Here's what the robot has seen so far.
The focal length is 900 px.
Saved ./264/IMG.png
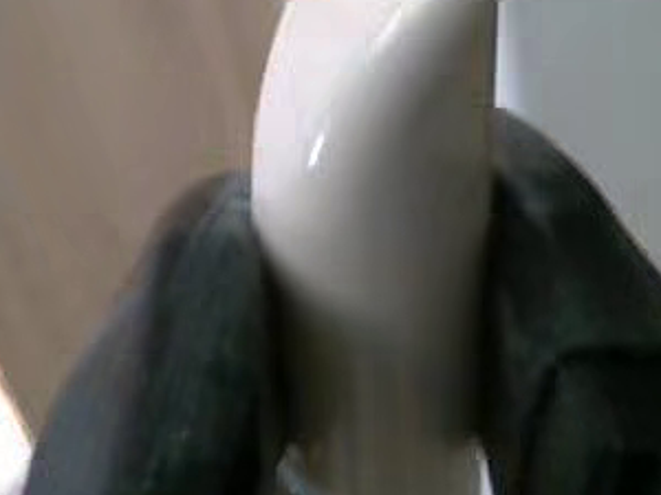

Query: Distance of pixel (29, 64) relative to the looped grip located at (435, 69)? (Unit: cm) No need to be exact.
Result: Roughly 87 cm in a straight line.
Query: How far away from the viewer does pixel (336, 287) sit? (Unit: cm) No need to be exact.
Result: Depth: 7 cm.
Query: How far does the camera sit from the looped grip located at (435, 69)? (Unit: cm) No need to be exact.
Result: It's roughly 6 cm from the lens.
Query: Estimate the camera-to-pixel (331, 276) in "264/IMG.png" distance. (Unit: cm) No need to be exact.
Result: Somewhere near 7 cm.
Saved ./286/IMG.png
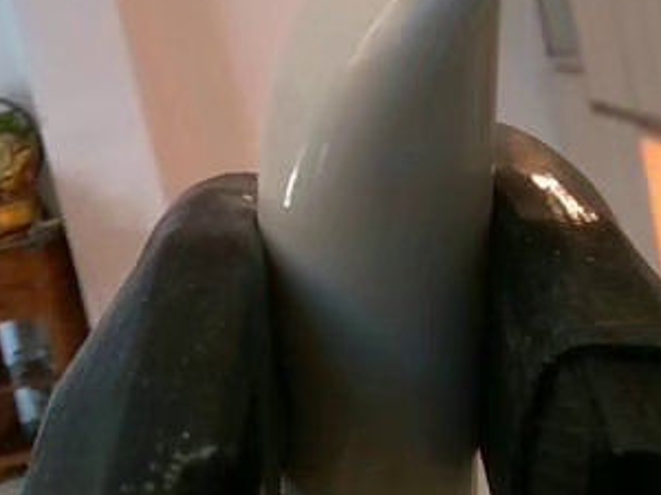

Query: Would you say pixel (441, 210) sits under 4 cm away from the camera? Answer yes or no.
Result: no
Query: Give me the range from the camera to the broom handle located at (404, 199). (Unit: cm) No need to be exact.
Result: Approximately 7 cm.
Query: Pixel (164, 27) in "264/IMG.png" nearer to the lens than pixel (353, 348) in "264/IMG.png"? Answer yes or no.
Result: no
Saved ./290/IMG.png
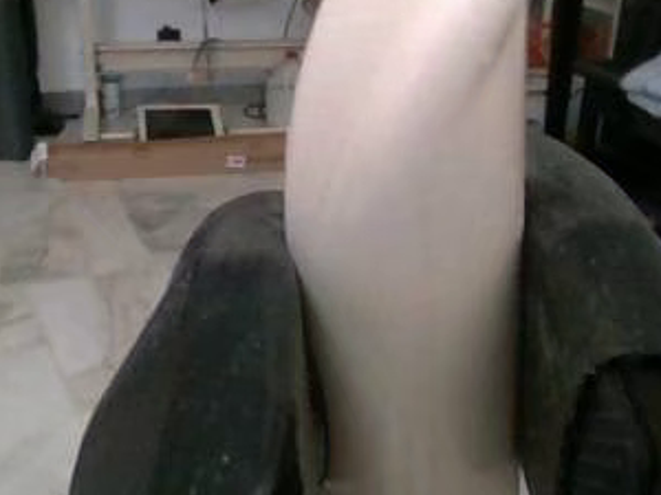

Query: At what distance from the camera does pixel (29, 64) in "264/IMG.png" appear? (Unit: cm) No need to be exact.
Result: About 85 cm.
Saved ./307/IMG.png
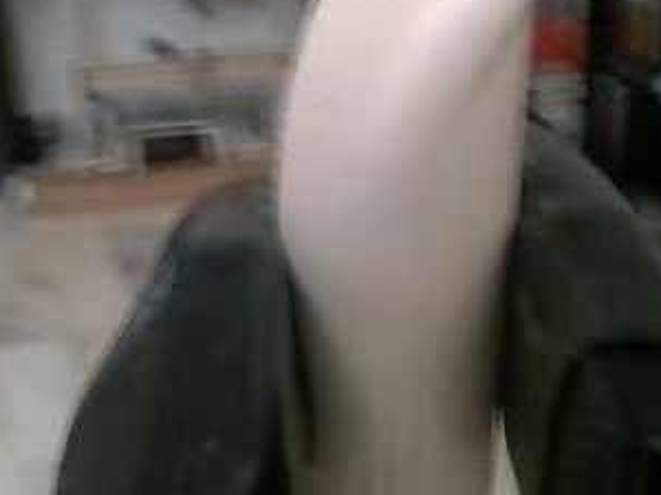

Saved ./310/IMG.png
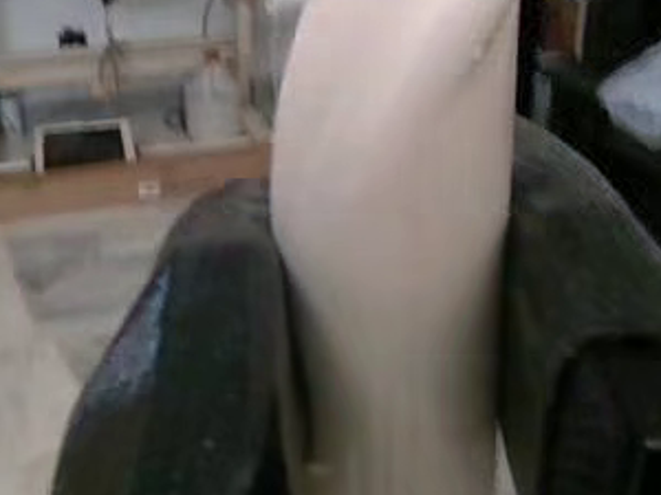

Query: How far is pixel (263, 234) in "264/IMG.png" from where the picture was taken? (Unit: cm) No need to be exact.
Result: Its depth is about 7 cm.
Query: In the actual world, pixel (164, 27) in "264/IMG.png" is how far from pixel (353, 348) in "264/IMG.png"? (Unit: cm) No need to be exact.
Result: They're about 86 cm apart.
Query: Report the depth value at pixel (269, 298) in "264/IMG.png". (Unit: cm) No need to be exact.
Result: Depth: 7 cm.
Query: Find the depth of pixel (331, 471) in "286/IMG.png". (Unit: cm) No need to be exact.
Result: 8 cm from the camera.
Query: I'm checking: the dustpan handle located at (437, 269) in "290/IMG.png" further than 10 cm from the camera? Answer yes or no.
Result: no
